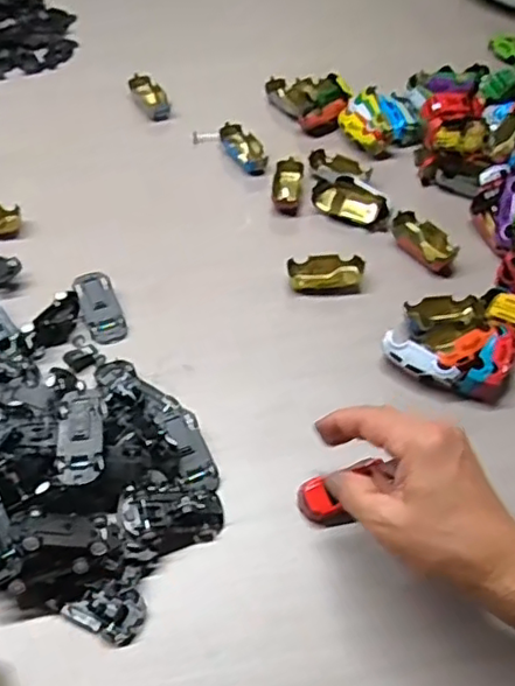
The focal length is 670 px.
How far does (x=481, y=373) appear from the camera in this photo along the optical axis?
49.5 centimetres

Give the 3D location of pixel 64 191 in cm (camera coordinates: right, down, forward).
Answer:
(-18.2, -14.0, 65.4)

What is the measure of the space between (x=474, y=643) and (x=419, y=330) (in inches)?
9.70

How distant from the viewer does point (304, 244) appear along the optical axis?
621mm

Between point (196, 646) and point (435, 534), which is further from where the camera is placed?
point (196, 646)

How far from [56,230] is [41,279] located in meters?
0.065

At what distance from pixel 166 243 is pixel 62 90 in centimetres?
29.0

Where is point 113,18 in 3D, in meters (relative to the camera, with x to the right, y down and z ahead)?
(-0.179, -0.398, 0.886)

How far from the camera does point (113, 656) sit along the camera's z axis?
14.61 inches

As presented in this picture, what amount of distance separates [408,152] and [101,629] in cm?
54.5

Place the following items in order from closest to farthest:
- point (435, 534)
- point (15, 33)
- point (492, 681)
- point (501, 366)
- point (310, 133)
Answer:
point (435, 534) → point (492, 681) → point (501, 366) → point (310, 133) → point (15, 33)

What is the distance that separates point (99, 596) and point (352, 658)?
15.3 cm

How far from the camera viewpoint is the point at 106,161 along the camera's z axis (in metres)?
0.689

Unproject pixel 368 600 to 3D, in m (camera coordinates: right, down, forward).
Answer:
(0.068, 0.159, 0.401)

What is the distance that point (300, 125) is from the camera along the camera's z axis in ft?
2.392

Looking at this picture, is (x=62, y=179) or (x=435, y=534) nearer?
(x=435, y=534)

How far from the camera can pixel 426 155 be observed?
0.699m

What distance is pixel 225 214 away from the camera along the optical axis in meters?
0.641

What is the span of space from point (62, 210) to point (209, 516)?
34.4cm

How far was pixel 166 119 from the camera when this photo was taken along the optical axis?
743 mm

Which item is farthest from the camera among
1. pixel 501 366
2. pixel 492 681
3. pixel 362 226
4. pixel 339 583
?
pixel 362 226

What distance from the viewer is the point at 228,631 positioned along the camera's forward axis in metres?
0.383

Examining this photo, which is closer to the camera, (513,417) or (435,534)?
(435,534)
